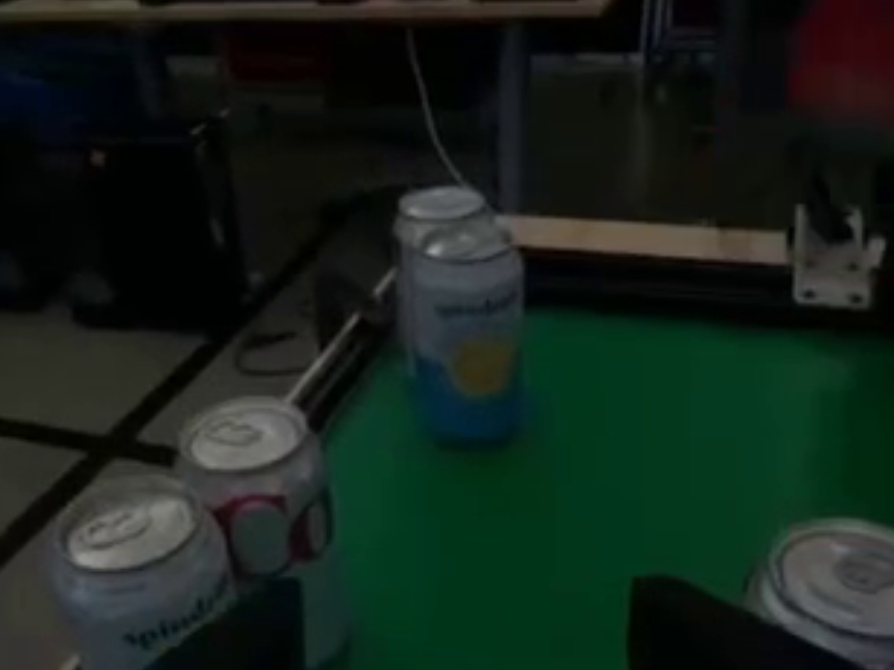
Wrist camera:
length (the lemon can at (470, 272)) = 129 millimeters.
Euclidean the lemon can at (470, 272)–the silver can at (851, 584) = 290 millimeters.
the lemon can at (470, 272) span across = 63 millimeters.
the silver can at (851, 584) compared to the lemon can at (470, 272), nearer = The silver can.
